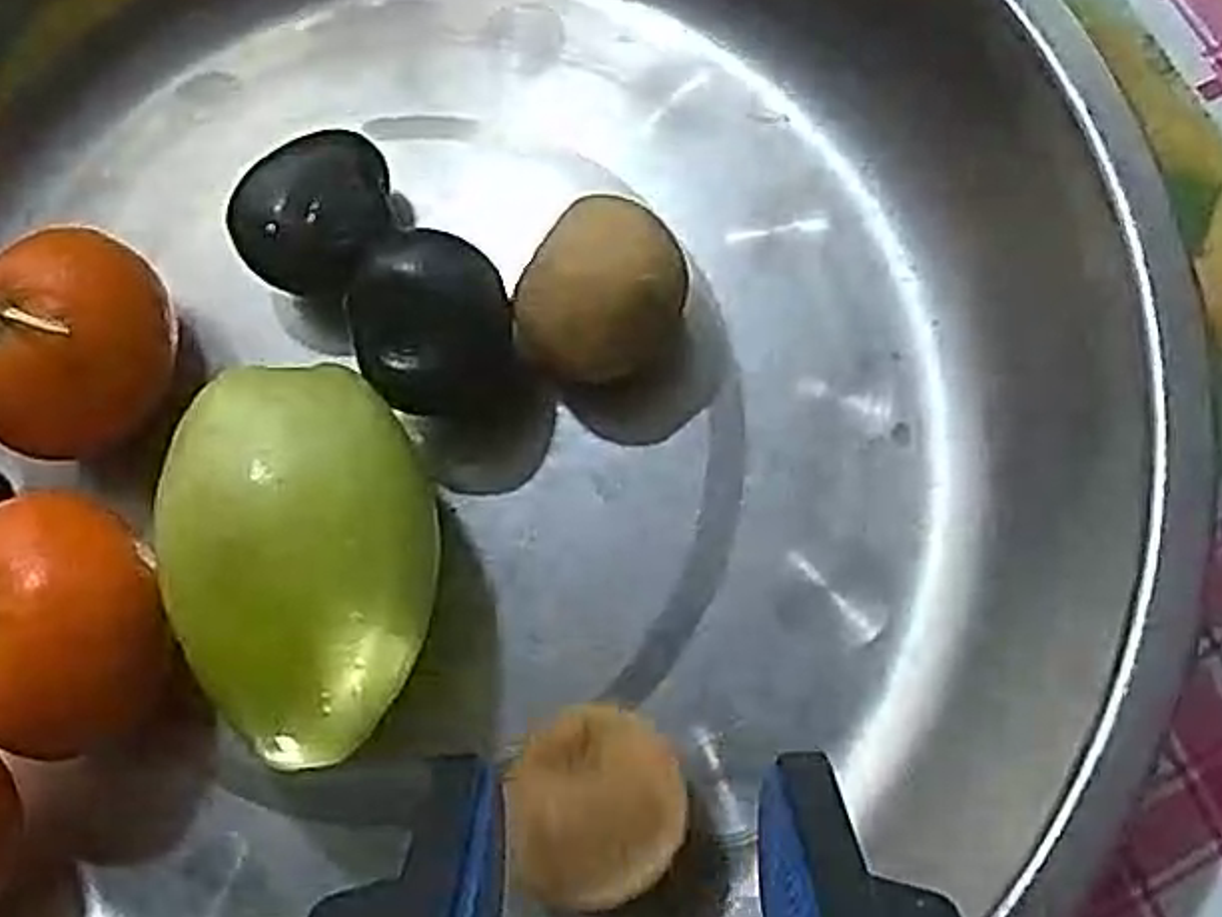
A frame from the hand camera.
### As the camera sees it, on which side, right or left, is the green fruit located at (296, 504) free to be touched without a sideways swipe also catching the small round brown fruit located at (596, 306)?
left

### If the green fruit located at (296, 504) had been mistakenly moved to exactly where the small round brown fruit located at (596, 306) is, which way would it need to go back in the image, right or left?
left

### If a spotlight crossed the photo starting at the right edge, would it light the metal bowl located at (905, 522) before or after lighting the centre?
before

